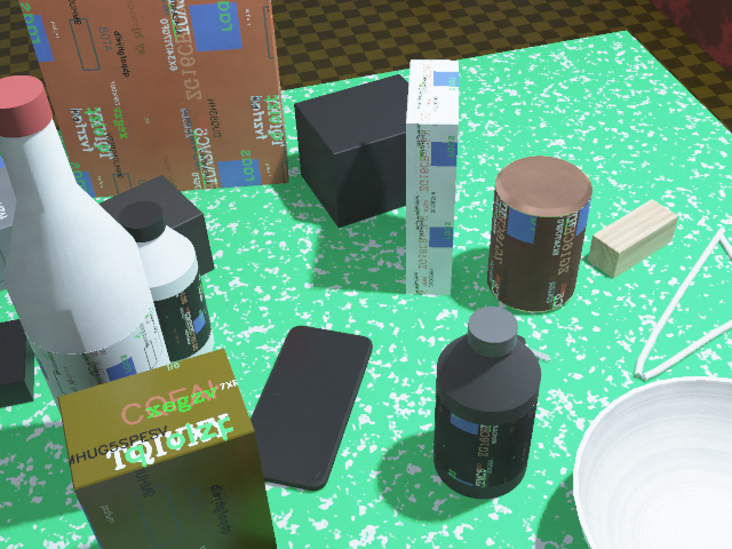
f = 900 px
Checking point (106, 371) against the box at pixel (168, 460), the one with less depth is the box at pixel (168, 460).
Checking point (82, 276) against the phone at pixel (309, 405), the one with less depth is point (82, 276).
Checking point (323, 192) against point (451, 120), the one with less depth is point (451, 120).
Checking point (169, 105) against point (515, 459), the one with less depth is point (515, 459).
